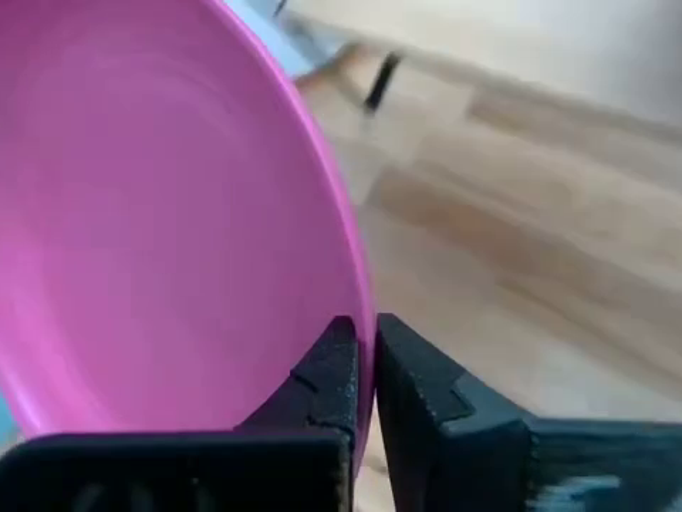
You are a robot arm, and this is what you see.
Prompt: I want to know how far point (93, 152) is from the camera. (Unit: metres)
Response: 0.139 metres

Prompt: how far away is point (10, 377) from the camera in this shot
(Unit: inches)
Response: 6.2 inches

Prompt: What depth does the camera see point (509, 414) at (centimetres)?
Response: 6.3 centimetres

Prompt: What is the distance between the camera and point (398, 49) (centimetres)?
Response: 37.7 centimetres

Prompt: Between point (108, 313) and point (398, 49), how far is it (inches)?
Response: 12.6 inches

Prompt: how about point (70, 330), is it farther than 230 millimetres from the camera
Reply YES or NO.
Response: NO

